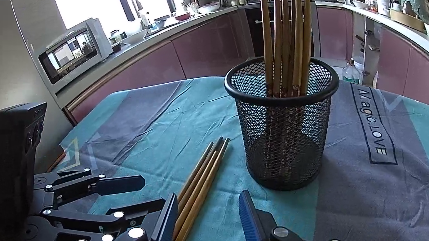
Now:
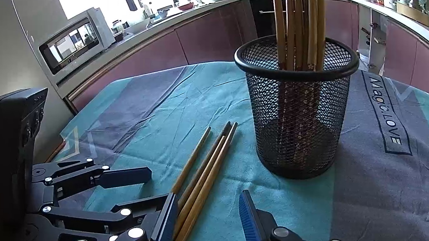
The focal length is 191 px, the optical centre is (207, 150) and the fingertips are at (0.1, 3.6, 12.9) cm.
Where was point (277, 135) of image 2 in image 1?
[264, 152]
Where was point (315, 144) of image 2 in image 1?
[299, 159]
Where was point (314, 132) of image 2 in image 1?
[297, 148]
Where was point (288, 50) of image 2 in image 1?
[275, 71]
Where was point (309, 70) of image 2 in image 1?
[293, 91]
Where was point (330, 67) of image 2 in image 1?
[314, 86]
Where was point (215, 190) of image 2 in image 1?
[208, 201]
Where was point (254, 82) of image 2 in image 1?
[242, 105]
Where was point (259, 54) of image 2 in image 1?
[248, 75]
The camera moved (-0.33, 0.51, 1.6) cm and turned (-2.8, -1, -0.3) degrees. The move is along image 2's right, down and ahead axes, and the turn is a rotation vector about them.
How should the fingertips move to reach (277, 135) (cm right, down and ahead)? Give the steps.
Same point in image 1: (264, 152)
Lens distortion: too large to triangulate
Depth ≈ 13.0 cm
Right of the camera ≈ 5.0 cm
Down from the camera ≈ -1.1 cm
From the fingertips = (right, down, depth) - fingertips = (5.0, -1.1, 13.0) - (0.1, 3.6, 12.9) = (4.9, -4.7, 0.1) cm
Between the fingers? no
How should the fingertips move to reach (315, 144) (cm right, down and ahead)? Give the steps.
Same point in image 1: (299, 159)
Lens distortion: too large to triangulate
Depth ≈ 12.1 cm
Right of the camera ≈ 7.7 cm
Down from the camera ≈ -0.4 cm
From the fingertips = (right, down, depth) - fingertips = (7.7, -0.4, 12.1) - (0.1, 3.6, 12.9) = (7.6, -4.0, -0.8) cm
Between the fingers? no
